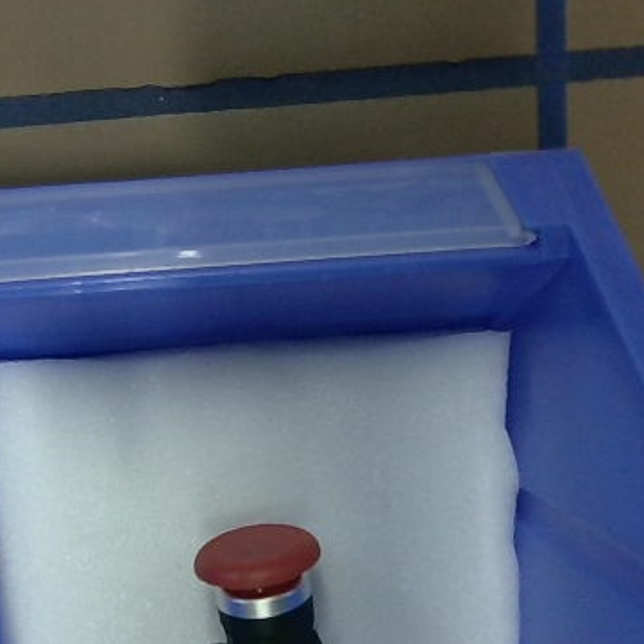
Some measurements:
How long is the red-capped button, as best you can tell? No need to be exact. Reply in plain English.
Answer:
It measures roughly 0.04 metres.
